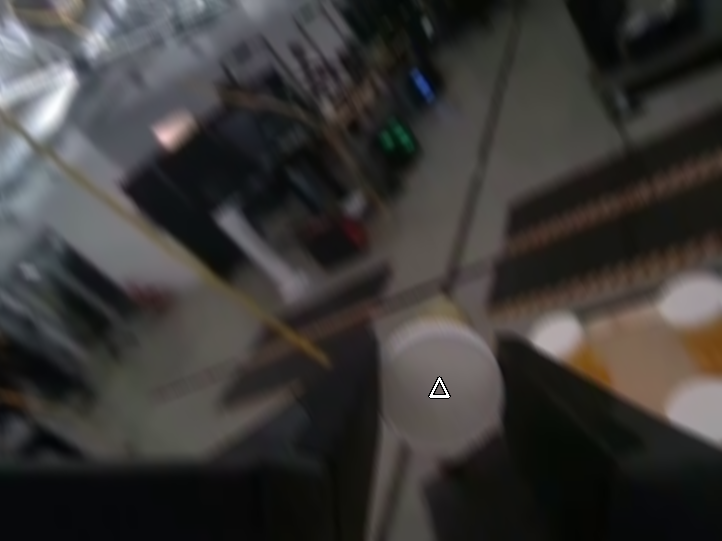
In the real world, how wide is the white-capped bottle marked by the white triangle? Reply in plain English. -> The white-capped bottle marked by the white triangle is approximately 2.7 cm in width.
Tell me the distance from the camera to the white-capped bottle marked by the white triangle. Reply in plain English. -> From the lens, the white-capped bottle marked by the white triangle is about 10.1 cm away.
